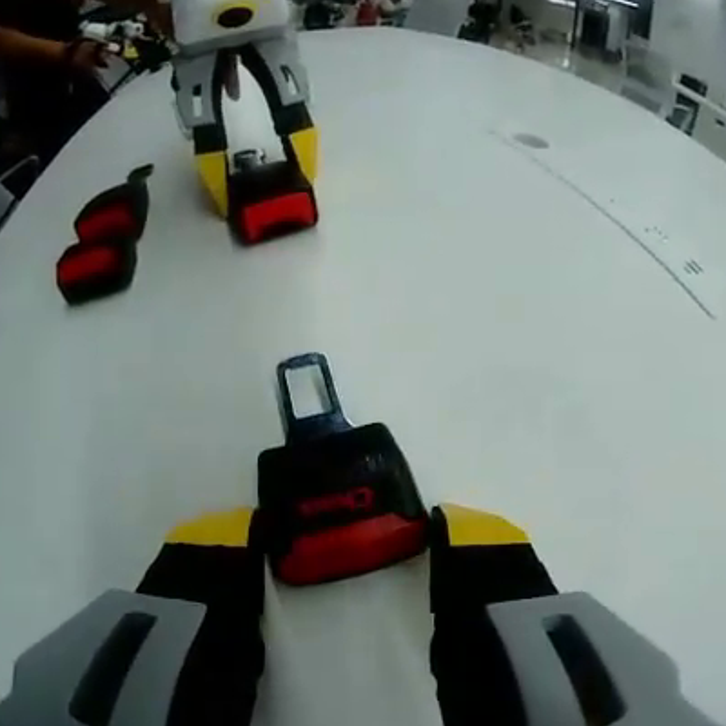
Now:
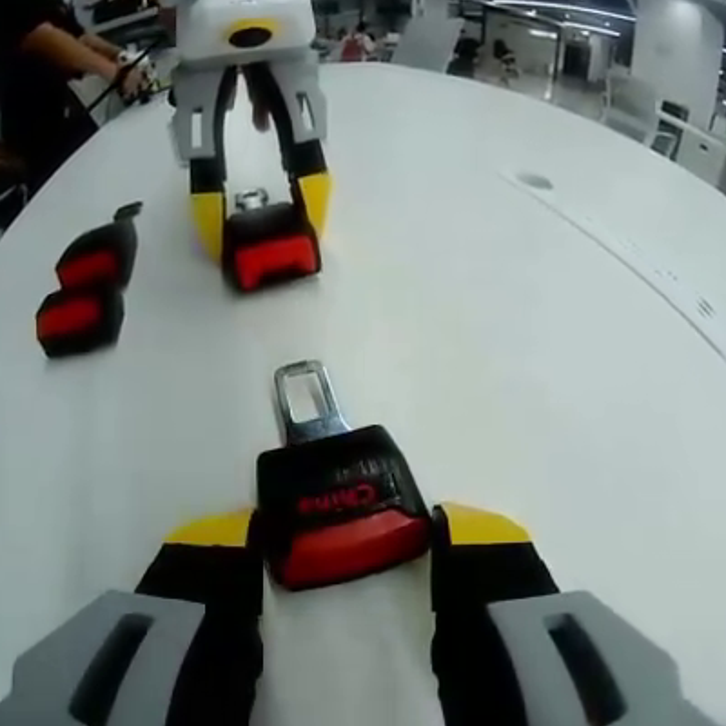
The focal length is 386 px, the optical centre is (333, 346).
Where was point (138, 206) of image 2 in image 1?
[149, 167]
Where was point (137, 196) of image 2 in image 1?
[147, 159]
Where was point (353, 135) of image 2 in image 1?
[355, 92]
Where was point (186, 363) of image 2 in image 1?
[193, 302]
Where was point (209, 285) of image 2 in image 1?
[216, 236]
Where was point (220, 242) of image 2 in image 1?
[225, 197]
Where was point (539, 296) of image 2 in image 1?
[524, 245]
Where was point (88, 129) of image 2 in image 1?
[98, 99]
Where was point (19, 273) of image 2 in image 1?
[36, 238]
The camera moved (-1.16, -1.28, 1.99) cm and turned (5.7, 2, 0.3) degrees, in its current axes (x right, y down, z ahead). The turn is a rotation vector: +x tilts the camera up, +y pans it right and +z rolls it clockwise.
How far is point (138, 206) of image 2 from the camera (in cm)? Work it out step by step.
In image 1: (149, 167)
Lens distortion: too large to triangulate
Estimated depth ≈ 34.4 cm
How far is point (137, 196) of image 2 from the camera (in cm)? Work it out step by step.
In image 1: (147, 159)
Lens distortion: too large to triangulate
Estimated depth ≈ 37.4 cm
